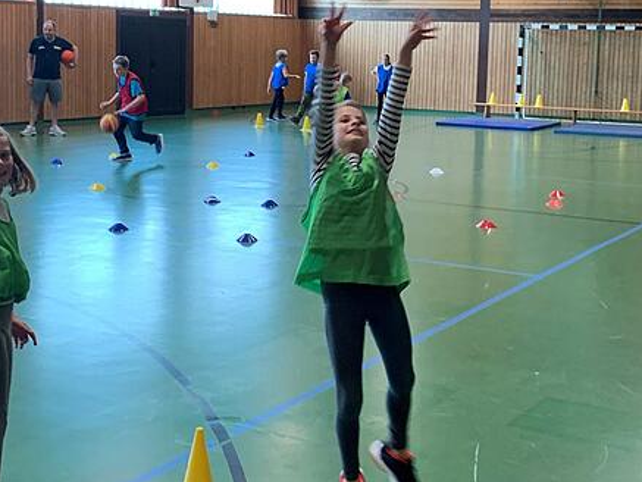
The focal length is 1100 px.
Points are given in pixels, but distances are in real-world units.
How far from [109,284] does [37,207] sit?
409 centimetres

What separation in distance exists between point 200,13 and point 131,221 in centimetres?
1743

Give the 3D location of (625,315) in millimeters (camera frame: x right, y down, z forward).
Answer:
(2245, 548, 8081)

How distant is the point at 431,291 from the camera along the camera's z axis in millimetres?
8799

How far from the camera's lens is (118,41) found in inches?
1016

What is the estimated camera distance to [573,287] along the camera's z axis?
29.4ft

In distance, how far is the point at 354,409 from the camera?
426 cm

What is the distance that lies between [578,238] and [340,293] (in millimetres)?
7427

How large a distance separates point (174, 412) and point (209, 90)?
943 inches

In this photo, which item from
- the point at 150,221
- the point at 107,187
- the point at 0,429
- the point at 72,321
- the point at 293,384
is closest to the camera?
the point at 0,429

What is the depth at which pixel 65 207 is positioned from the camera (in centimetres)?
1260

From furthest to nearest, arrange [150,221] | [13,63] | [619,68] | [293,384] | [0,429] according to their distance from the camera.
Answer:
[619,68], [13,63], [150,221], [293,384], [0,429]

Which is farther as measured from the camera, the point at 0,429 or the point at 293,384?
the point at 293,384

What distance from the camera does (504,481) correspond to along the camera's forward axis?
498 centimetres

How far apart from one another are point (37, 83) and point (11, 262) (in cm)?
1804

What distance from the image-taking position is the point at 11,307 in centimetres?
413

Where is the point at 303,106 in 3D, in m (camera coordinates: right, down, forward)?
(-0.40, -3.07, 25.13)

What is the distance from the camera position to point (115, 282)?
349 inches

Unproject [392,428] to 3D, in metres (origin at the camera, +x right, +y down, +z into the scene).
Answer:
(0.29, 0.75, 4.42)

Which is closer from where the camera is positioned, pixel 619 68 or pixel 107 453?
pixel 107 453

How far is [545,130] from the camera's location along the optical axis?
82.1 ft

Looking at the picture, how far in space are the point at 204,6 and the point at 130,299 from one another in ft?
67.1
